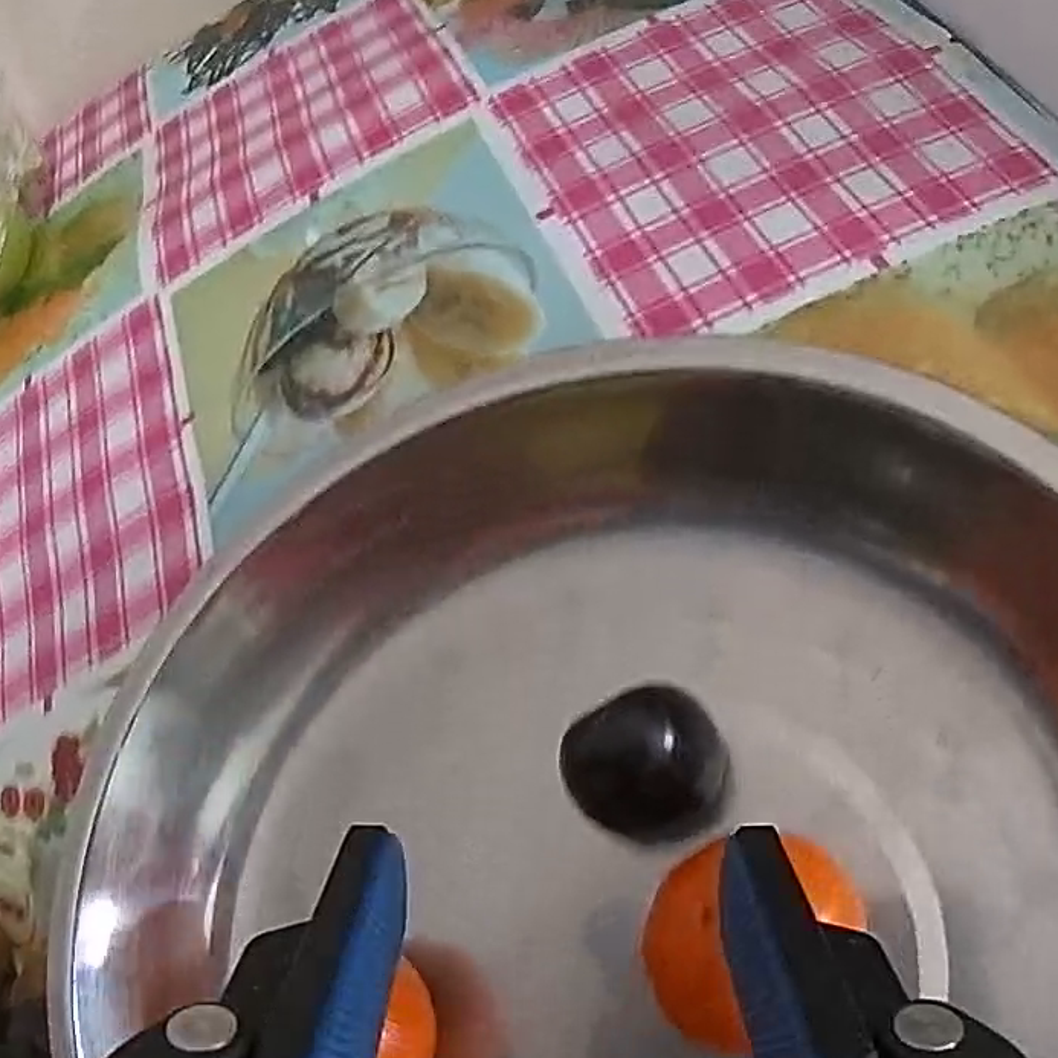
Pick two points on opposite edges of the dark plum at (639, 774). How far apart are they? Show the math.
Physical size ≈ 2.8 cm
Endpoints: (578, 810), (718, 730)
Apparent size = √((718 − 578)² + (810 − 730)²) = 161 px
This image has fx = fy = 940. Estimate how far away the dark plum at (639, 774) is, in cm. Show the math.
Distance = focal length × physical size ÷ apparent size = 940 × 2.8 ÷ 161 = 16.3 cm
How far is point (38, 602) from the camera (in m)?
0.253
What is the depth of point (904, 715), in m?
0.167
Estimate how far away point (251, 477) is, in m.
0.241
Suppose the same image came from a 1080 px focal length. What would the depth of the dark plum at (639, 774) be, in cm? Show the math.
Distance = focal length × physical size ÷ apparent size = 1080 × 2.8 ÷ 161 = 18.8 cm
